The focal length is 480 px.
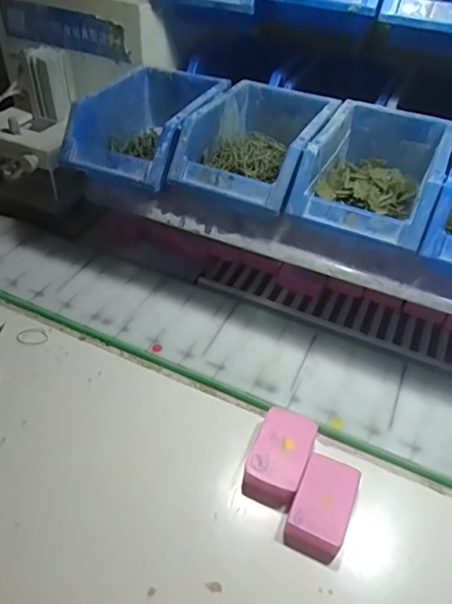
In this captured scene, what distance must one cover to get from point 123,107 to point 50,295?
240mm

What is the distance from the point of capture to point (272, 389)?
1.524 feet

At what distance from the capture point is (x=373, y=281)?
439 millimetres

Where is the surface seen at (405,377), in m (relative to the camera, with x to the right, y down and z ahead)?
(0.182, 0.076, 0.484)

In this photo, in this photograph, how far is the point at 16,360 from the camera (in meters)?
0.484

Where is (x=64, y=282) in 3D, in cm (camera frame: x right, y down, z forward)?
(-18.9, -2.3, 56.0)

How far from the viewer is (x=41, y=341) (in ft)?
1.657

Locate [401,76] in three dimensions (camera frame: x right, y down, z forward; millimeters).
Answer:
(219, -279, 596)

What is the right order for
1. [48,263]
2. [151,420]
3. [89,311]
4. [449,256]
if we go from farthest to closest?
[48,263] > [89,311] > [151,420] > [449,256]

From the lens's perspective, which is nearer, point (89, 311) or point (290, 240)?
point (290, 240)

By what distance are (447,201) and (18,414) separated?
16.70 inches

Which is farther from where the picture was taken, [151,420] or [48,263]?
[48,263]

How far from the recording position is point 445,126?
0.493m

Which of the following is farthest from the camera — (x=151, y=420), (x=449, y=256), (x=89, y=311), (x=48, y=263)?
(x=48, y=263)

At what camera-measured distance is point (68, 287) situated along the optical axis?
0.554m

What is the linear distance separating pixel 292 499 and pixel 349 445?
0.077 meters

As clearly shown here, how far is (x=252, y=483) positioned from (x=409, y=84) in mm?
513

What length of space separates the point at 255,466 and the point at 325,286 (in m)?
0.261

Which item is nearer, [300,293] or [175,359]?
[175,359]

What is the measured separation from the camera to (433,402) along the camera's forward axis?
463mm

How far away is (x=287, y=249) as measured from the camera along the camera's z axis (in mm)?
468

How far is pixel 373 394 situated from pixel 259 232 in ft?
0.639

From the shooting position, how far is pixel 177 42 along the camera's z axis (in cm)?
60.2
